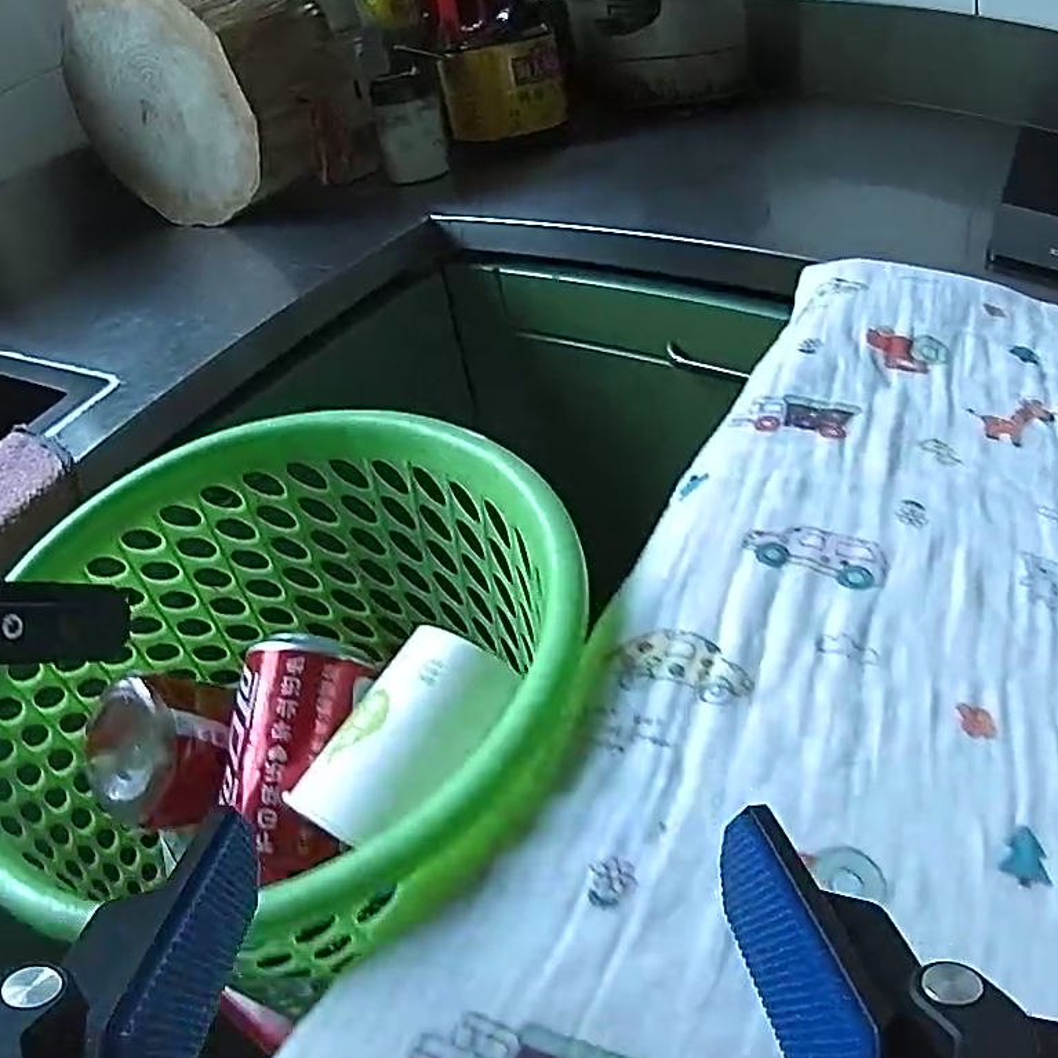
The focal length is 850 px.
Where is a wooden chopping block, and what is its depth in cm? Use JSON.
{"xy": [197, 60], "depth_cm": 59.0}
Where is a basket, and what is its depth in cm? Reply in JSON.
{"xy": [351, 527], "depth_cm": 42.2}
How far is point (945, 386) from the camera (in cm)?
34.5
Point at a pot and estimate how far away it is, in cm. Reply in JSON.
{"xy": [658, 17], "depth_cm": 68.6}
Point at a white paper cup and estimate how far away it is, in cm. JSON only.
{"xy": [420, 720], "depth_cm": 28.9}
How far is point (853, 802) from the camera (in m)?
0.219
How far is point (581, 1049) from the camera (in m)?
0.188
